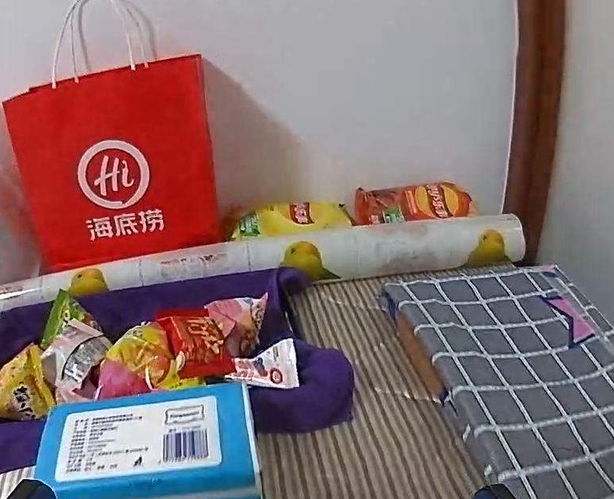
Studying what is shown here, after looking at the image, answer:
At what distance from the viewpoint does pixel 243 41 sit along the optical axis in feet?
1.983

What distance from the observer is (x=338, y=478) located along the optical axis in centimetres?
33.7

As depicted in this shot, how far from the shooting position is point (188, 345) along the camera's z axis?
384 millimetres

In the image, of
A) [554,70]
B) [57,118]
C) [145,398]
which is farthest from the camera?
[554,70]

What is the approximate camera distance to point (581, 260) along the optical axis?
65.6cm

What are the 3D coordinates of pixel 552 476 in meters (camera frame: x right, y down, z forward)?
(0.182, 0.153, 0.297)

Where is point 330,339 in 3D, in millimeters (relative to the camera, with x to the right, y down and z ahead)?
(24, 92, 498)

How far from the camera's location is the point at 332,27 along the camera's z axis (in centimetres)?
61.7

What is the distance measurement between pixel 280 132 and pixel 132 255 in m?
0.261

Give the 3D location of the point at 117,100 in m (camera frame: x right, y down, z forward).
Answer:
(-0.202, -0.172, 0.500)

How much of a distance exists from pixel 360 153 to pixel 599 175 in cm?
34.5

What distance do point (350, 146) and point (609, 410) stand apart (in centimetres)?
48.6

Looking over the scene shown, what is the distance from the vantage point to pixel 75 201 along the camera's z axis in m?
0.540

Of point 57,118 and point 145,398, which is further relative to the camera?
point 57,118

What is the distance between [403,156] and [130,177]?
39.3 centimetres

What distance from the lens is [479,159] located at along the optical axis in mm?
746

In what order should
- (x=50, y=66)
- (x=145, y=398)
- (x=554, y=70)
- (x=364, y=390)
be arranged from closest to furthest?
(x=145, y=398)
(x=364, y=390)
(x=50, y=66)
(x=554, y=70)

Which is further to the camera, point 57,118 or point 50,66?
point 50,66

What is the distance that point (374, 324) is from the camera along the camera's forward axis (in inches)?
20.57

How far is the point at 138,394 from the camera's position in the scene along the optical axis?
0.339 meters

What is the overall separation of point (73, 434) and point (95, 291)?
0.822ft

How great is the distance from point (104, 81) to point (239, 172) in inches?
9.70

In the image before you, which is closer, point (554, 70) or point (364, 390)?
point (364, 390)
